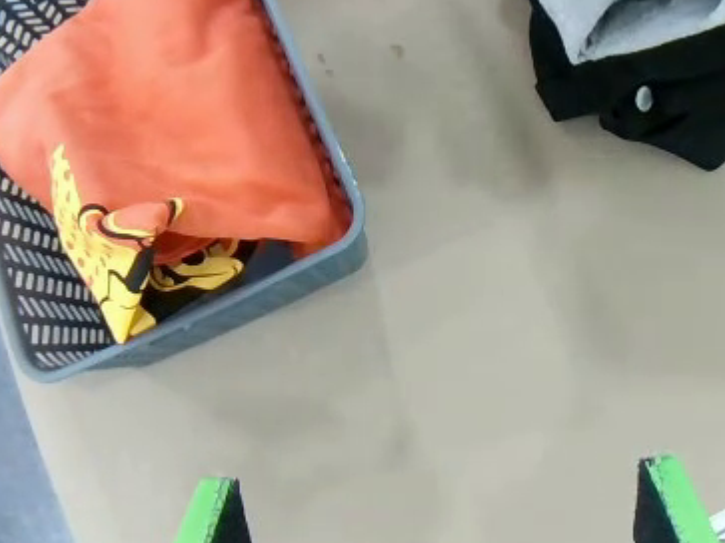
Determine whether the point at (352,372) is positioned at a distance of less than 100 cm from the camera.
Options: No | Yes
Yes
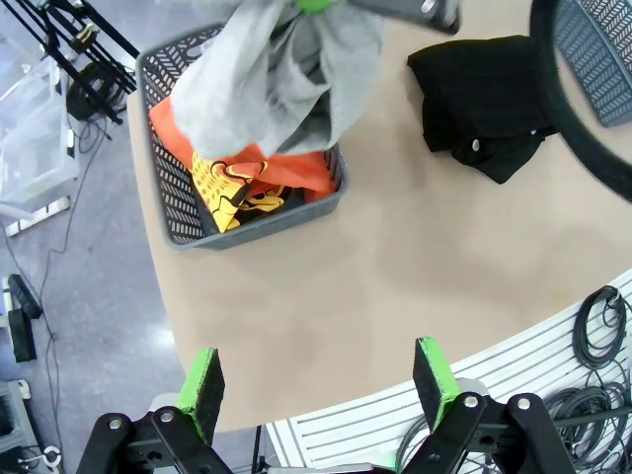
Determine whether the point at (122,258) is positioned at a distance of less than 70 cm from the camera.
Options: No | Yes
No
